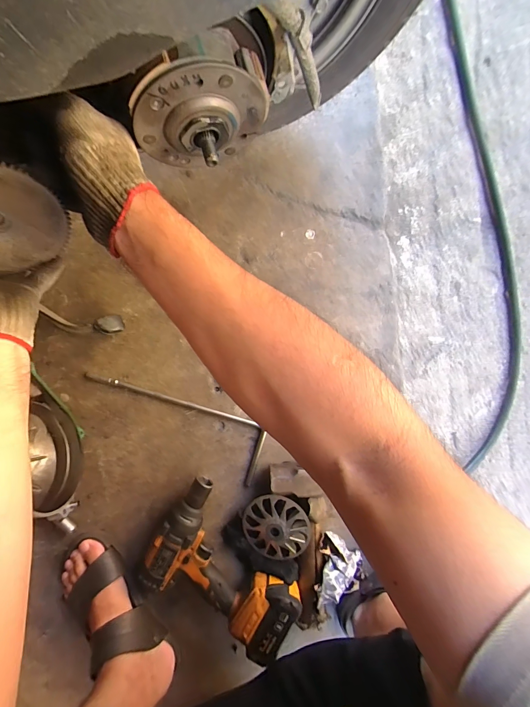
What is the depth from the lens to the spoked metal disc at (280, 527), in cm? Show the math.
Opposite edges: (241, 526), (311, 526)
Actual size across the line of sight ~ 10.8 cm
Apparent size = 311 - 241 = 70 px
Focal length ~ 310 px
Distance = focal length * actual size / apparent size = 310 * 10.8 / 70 = 47.8 cm
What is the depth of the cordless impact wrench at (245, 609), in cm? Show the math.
Opposite edges: (162, 523), (300, 616)
Actual size across the line of sight ~ 25.6 cm
Apparent size = sqrt((300 - 162)**2 + (616 - 523)**2) = 166 px
Distance = focal length * actual size / apparent size = 310 * 25.6 / 166 = 47.8 cm
